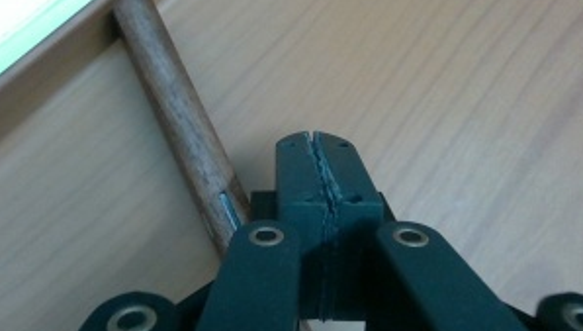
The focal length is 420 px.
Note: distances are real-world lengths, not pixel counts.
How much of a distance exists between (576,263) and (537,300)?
18 millimetres

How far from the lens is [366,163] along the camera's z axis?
0.12 metres

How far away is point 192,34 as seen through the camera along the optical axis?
0.393 ft

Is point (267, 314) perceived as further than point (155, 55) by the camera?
No

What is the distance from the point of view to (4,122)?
99mm

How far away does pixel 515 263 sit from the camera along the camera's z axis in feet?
0.41

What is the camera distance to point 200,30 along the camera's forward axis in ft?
0.40

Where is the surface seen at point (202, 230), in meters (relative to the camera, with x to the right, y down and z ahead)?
(-0.022, 0.016, 0.106)

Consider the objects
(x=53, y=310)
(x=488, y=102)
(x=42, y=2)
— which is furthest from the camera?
(x=488, y=102)

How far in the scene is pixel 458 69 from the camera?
0.453 ft

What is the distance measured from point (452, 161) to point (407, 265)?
7.1 centimetres

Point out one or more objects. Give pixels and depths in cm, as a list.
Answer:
- wooden-handled fork [167, 91]: 10.3 cm

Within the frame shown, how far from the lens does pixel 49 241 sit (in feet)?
0.32

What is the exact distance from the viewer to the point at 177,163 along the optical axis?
0.355 feet

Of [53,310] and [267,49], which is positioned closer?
[53,310]

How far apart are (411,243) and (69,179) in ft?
0.27

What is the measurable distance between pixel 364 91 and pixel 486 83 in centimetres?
4.3

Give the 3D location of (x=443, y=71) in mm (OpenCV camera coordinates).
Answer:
(48, -30, 136)
